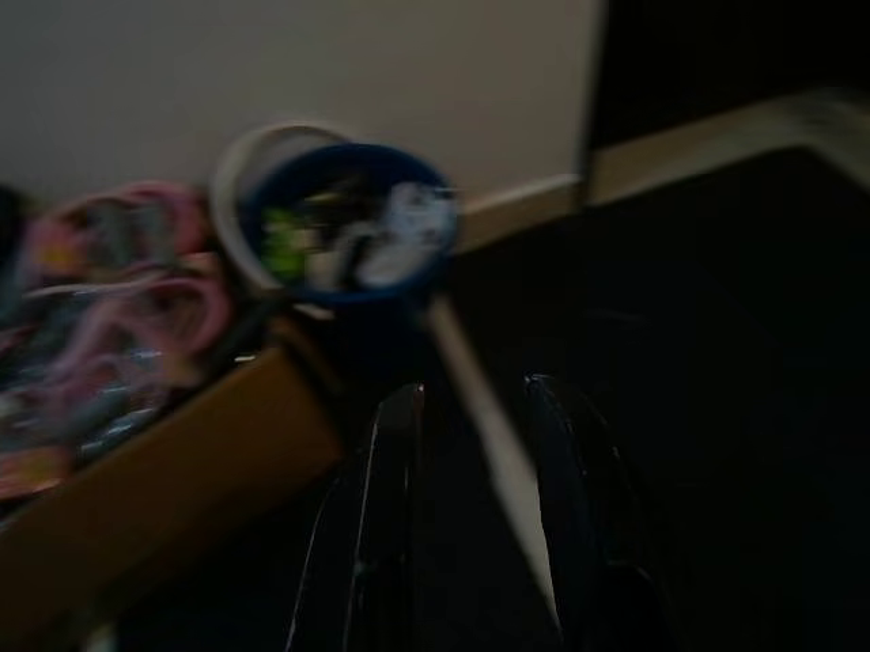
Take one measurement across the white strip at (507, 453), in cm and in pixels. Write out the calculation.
Actual size ~ 5.7 cm
Edges: (488, 461), (522, 448)
Apparent size = sqrt((522 - 488)**2 + (461 - 448)**2) = 36 px
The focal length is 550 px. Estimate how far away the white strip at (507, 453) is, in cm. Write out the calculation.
Distance = focal length * actual size / apparent size = 550 * 5.7 / 36 = 87.1 cm
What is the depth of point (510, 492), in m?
0.82
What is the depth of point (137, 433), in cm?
57.4
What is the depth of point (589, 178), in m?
1.07
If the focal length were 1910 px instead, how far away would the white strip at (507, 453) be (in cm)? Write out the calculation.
Distance = focal length * actual size / apparent size = 1910 * 5.7 / 36 = 302.4 cm
